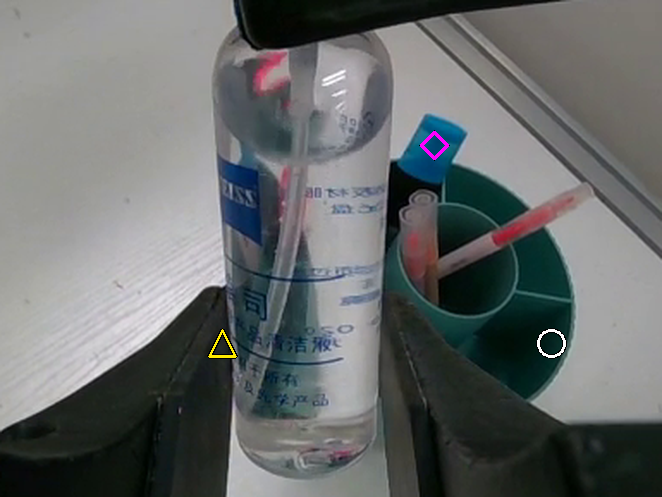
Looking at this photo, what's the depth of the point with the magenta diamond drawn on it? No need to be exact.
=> 14 in.
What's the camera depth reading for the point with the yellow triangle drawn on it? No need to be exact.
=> 5 in.
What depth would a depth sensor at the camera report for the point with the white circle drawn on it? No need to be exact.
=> 14 in.
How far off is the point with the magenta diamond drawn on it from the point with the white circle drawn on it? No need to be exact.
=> 5 in.
